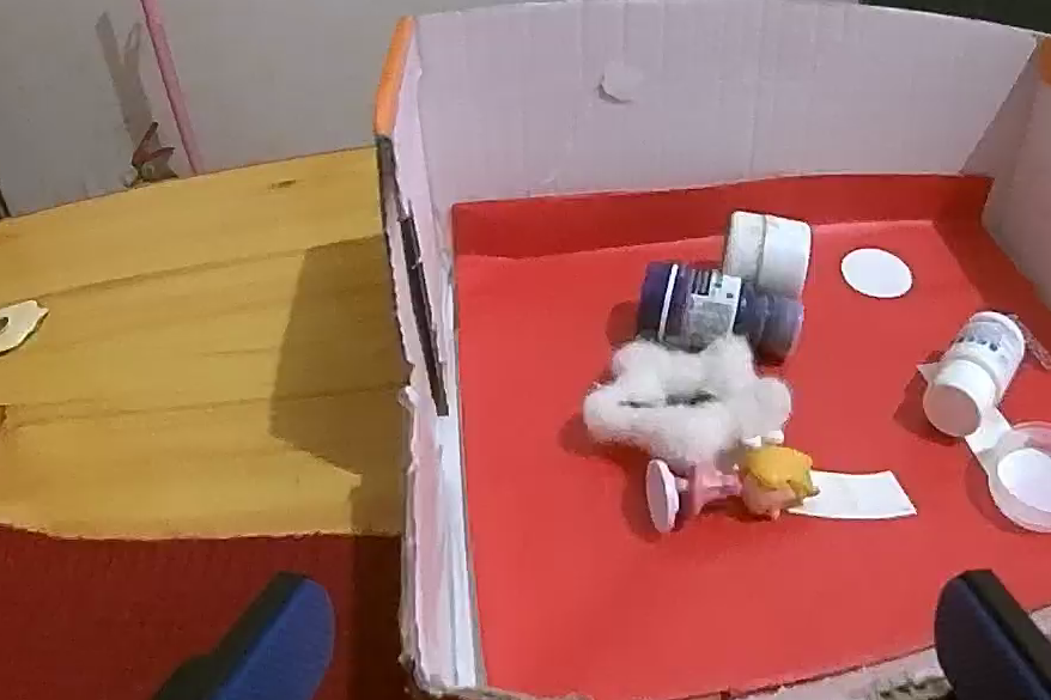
Would the white disc be cut away before the middle if you cropped the photo bit by bit from its left side?
no

With y pointing up, when moving the mouse from the white jar to the white pill bottle near <973, 364>, is the vertical offset negative or positive?
negative

If a waterline drawn on the image rose steadily from its bottom edge, which of the white disc or the cotton tuft would it reach last?
the white disc

If you subtract the horizontal image position of the white disc from that of the blue bottle near <704, 304>, measured from the left edge, is the result positive?
no

Which way in the image should the cotton tuft be dragged so it ends up nearer the white pill bottle near <973, 364>, left or right?
right

